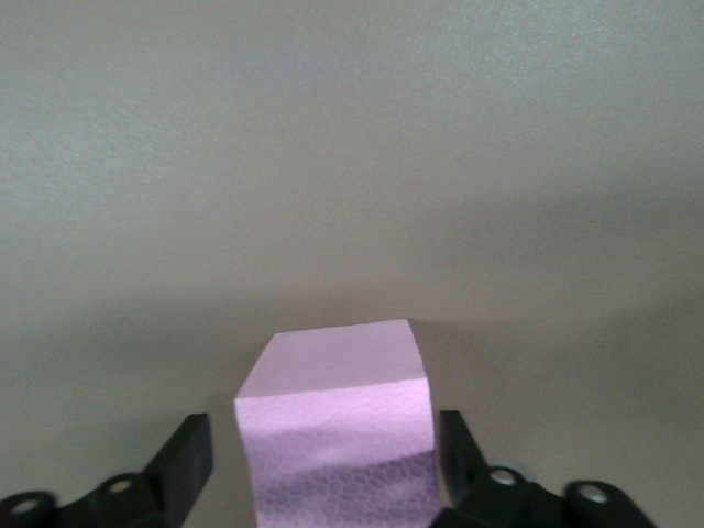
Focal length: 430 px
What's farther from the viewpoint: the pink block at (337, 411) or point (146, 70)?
Point (146, 70).
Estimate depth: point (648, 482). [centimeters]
~19.2 centimeters.
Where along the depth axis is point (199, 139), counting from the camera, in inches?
~6.5 inches.
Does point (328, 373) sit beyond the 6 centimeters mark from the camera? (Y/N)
Y.
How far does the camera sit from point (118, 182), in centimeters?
~17.0 centimeters.
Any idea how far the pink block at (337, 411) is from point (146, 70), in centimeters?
~14.4 centimeters.
